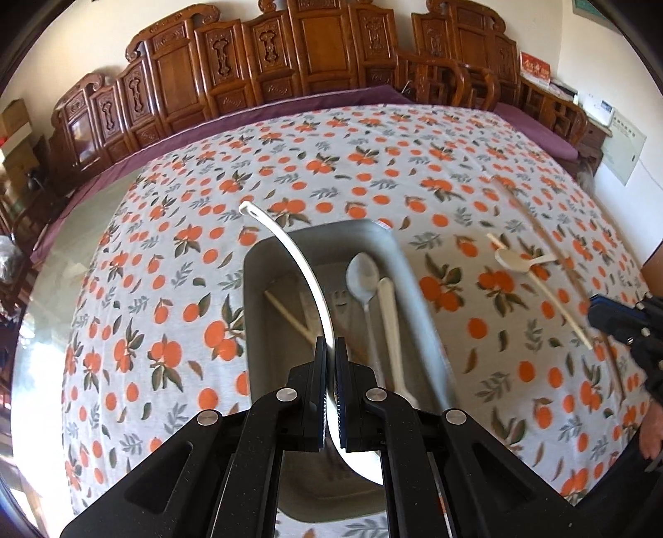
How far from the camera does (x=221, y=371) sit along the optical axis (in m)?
0.199

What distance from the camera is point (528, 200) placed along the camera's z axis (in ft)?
0.967

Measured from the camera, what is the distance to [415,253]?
0.253 m

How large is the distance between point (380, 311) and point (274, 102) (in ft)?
3.646

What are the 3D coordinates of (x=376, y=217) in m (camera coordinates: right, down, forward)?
(0.053, -0.074, 0.285)

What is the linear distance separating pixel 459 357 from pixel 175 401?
0.257m

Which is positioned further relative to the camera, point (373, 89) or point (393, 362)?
point (373, 89)

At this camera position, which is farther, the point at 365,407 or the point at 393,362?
the point at 393,362

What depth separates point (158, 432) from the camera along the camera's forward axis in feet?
0.542

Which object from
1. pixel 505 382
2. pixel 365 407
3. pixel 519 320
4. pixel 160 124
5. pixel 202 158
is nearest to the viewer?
pixel 365 407

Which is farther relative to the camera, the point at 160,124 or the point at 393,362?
the point at 160,124

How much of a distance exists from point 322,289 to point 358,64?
1189mm

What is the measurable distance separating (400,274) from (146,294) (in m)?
0.288

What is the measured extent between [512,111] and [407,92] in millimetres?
590

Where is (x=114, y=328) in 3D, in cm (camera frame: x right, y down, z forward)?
(-26.9, 5.8, 22.8)

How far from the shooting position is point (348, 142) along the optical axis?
15.49 inches

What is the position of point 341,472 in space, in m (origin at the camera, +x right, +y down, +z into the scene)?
(0.008, 0.140, 0.148)

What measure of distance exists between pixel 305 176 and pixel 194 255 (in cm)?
18.8

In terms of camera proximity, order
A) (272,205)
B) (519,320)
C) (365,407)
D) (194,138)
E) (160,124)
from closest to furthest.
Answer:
(365,407) → (519,320) → (272,205) → (194,138) → (160,124)

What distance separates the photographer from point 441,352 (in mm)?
144

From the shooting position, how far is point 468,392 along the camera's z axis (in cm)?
17.2

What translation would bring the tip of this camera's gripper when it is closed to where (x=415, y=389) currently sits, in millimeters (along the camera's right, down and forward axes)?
(66, 50, 49)

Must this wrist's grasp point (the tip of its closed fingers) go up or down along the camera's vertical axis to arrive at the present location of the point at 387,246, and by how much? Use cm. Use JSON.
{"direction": "up", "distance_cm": 6.4}

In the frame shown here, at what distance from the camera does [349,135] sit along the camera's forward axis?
41.2 centimetres

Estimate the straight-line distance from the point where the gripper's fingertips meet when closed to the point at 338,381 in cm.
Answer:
4.1

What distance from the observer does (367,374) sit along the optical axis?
93mm

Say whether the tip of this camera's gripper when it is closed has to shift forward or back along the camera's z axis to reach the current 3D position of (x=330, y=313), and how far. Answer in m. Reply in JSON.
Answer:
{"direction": "forward", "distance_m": 0.088}
